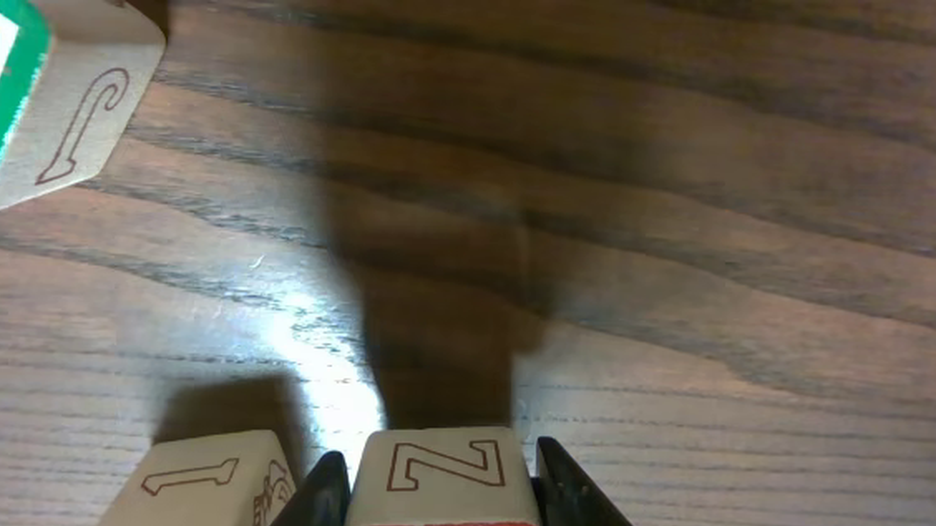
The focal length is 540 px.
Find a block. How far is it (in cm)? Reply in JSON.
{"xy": [442, 523], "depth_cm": 7.7}
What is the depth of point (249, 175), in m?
0.096
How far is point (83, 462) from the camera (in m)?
0.120
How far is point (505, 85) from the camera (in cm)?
9.1
